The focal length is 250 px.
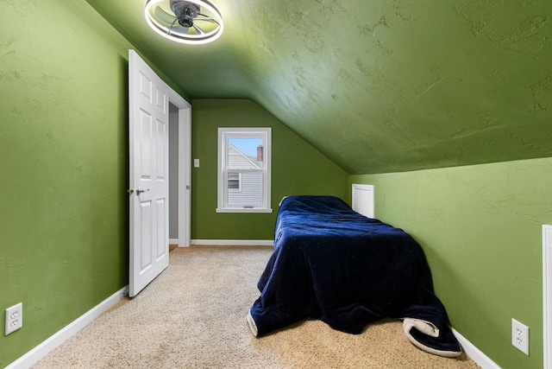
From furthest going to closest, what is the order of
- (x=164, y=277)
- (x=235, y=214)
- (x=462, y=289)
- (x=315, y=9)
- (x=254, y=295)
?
1. (x=235, y=214)
2. (x=164, y=277)
3. (x=254, y=295)
4. (x=462, y=289)
5. (x=315, y=9)

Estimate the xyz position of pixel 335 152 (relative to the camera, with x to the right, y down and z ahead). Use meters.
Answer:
(0.69, -0.37, 2.93)

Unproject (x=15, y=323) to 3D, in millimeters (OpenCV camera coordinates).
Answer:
(-1221, 652, 1176)

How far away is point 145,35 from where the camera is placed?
196 centimetres

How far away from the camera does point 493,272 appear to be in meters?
1.15

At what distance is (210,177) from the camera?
3576mm

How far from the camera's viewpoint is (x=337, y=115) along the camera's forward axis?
1.88 meters

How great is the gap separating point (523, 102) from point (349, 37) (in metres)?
0.66

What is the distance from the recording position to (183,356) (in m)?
1.30

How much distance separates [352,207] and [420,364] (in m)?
2.29

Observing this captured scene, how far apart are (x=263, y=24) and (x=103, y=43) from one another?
118 centimetres

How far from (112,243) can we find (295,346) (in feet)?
4.92

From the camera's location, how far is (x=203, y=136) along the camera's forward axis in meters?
3.55

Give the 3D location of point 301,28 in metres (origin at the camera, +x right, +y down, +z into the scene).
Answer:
(0.13, -0.78, 1.26)

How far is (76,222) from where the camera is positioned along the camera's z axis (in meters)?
1.54

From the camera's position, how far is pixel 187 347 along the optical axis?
4.48 ft

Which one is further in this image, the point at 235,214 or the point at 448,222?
the point at 235,214

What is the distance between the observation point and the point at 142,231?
207 centimetres

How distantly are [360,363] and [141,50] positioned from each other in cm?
278

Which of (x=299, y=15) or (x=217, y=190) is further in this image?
(x=217, y=190)

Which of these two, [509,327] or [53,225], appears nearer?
[509,327]

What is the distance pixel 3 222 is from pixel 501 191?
2237 mm

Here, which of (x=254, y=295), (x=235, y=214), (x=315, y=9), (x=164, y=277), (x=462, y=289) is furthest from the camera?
(x=235, y=214)
